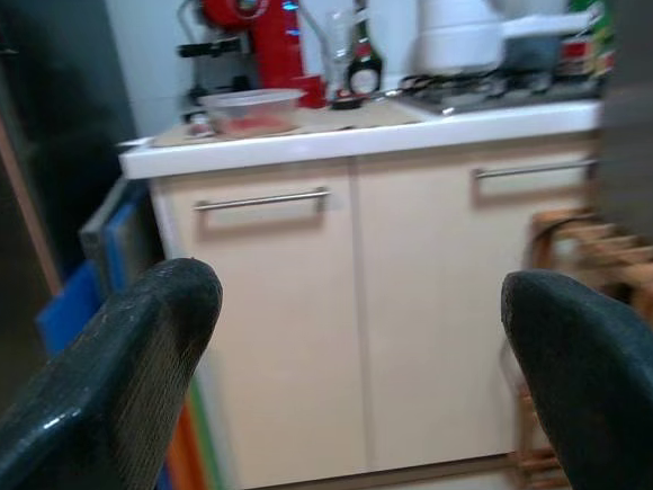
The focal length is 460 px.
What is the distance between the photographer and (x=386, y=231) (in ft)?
2.538

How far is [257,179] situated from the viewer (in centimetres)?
71.8

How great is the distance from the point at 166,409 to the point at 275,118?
0.679m

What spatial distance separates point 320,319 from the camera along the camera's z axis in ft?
2.728

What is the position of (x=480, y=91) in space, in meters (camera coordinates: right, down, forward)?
(0.273, -0.272, 0.818)

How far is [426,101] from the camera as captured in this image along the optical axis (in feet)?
2.725

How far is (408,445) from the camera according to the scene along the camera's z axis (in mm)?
980

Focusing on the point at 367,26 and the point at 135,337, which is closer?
the point at 135,337

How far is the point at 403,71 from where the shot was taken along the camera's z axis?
1205 mm

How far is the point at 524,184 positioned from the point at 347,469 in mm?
687

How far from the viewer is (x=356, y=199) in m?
0.746

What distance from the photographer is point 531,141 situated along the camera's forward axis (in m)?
0.733

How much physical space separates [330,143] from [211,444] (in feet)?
2.086

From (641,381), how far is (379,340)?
0.819 metres

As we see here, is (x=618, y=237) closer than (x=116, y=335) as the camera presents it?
No

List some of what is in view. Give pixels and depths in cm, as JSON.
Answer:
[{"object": "red coffee machine", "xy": [242, 25], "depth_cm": 95.7}, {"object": "plastic tub", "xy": [251, 110], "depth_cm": 69.5}, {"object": "white pot", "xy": [463, 28], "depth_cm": 93.4}]

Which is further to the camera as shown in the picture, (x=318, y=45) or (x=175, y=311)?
(x=318, y=45)

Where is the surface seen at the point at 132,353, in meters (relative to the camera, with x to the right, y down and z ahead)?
(-0.028, 0.015, 0.065)
